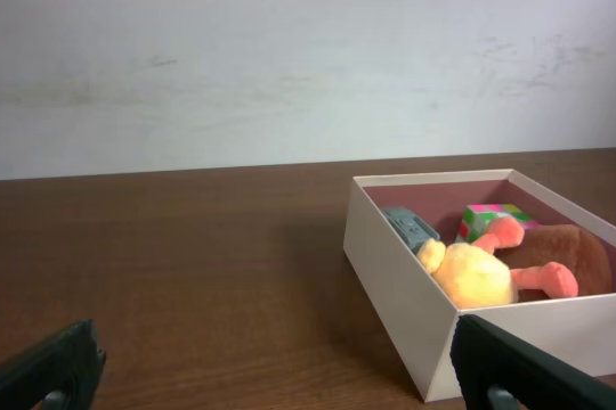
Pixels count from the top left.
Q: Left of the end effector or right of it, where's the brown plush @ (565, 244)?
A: right
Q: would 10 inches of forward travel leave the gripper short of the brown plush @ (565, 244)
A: no
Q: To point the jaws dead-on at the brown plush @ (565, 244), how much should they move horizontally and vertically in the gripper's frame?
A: right 9.1 inches and down 3.4 inches
